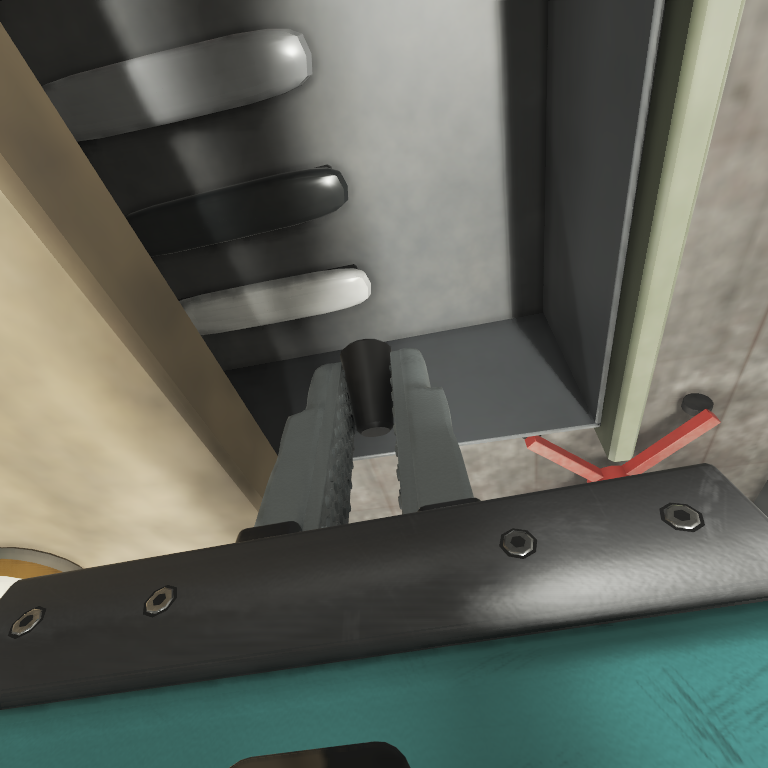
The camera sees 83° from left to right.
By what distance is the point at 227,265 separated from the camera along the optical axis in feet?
1.209

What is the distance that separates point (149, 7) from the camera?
0.256 m

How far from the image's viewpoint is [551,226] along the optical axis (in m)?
0.323

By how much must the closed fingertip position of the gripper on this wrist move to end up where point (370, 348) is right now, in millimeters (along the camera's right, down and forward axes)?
(0, -10, -12)

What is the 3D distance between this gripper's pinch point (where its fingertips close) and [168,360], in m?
0.083

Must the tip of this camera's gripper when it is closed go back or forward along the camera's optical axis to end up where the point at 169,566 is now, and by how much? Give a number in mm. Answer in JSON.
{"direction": "back", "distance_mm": 86}

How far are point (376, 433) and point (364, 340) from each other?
0.100 feet

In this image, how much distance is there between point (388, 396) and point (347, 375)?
1.5 cm

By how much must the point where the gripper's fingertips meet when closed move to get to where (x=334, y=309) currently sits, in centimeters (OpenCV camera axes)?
(-3.8, -6.2, 21.5)

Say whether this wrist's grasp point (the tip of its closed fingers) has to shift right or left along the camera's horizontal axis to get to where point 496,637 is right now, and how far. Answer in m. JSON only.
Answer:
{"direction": "right", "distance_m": 0.017}

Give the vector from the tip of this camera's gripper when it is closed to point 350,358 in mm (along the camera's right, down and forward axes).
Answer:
(-7, -7, -11)

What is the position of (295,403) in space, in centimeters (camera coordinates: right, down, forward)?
(-7.8, 1.7, 38.4)

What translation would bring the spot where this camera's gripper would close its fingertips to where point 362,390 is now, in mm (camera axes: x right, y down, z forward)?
(-3, 3, -16)

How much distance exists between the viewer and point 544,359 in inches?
13.89

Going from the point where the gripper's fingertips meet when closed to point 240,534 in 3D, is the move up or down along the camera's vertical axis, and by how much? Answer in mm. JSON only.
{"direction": "down", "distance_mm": 30}

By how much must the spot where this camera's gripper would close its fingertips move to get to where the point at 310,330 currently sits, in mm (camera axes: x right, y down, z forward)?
(-66, -50, 261)

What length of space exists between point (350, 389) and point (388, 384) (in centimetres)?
1.2

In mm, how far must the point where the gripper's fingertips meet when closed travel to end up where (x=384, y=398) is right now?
17

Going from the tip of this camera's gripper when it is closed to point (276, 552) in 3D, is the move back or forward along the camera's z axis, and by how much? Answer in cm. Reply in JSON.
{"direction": "back", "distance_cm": 8.8}

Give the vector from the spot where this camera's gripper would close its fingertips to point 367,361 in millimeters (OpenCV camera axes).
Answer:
(-1, -6, -13)
